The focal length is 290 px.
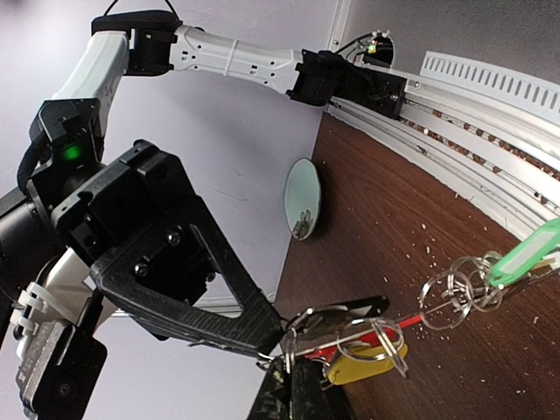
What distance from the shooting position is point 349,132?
0.554 meters

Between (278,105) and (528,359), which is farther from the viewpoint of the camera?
(278,105)

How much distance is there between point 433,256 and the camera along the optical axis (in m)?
0.357

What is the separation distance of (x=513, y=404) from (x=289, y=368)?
320mm

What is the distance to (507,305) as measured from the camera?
246mm

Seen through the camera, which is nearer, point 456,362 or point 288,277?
point 456,362

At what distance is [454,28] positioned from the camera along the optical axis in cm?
29.3

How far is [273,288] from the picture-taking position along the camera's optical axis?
0.995 metres

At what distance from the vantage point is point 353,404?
499 millimetres

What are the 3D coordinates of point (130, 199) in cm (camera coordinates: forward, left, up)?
(12.2, 7.2, 0.9)

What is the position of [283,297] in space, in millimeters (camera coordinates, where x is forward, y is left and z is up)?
(869, 17, -240)

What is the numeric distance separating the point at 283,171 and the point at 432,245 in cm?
47.9

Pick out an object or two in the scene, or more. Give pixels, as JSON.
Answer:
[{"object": "yellow tag", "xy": [360, 367]}, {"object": "green tag", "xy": [524, 257]}]

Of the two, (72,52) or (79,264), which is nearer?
(79,264)

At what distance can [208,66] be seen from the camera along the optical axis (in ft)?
1.241

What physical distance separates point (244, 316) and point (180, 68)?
0.400 metres

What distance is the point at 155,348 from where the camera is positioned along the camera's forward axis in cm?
78.2

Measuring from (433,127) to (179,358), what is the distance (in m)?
0.870
